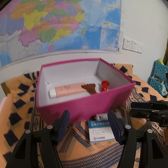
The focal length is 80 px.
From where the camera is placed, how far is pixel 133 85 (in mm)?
230

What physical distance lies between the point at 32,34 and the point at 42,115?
15.32 inches

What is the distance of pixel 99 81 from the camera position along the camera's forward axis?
411 millimetres

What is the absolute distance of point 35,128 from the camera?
0.603 feet

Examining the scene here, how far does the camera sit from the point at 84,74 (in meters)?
0.426

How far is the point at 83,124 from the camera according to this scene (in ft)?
0.707

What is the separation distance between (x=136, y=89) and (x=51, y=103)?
41.6cm

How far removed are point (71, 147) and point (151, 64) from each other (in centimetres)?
103.5

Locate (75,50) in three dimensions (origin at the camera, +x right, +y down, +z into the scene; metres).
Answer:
(-0.047, -0.184, 0.405)

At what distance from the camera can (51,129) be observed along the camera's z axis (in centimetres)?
6.7

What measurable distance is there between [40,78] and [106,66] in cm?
29.1

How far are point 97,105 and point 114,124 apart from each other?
0.400ft

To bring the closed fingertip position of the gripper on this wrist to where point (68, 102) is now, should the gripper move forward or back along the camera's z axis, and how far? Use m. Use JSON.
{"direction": "forward", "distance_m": 0.028}

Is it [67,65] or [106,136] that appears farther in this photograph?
[67,65]

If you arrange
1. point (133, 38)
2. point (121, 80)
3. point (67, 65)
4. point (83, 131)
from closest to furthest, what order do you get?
point (83, 131), point (121, 80), point (67, 65), point (133, 38)

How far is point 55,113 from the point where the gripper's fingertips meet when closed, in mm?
79

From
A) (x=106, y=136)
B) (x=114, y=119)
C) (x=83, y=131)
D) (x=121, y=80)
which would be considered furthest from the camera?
(x=121, y=80)

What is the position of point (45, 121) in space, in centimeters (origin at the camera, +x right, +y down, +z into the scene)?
(-9.6, 9.1, 16.6)

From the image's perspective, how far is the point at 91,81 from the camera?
408mm

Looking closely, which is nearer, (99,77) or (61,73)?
(61,73)

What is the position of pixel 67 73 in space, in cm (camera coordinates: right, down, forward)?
(-8.1, -5.3, 38.3)

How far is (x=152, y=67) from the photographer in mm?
683

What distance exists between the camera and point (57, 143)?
5.8 centimetres

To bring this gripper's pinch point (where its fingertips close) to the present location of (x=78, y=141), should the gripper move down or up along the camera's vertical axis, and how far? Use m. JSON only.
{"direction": "down", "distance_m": 0.104}

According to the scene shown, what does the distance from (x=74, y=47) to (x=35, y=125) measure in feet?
1.295

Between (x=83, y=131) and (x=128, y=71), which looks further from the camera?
(x=128, y=71)

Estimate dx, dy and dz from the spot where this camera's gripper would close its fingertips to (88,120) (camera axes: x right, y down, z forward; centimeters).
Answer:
(0.5, 6.7, 10.1)
